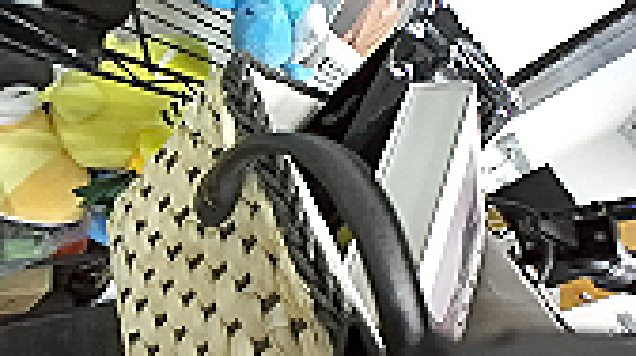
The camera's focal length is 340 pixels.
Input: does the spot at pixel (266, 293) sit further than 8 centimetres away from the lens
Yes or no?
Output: Yes.
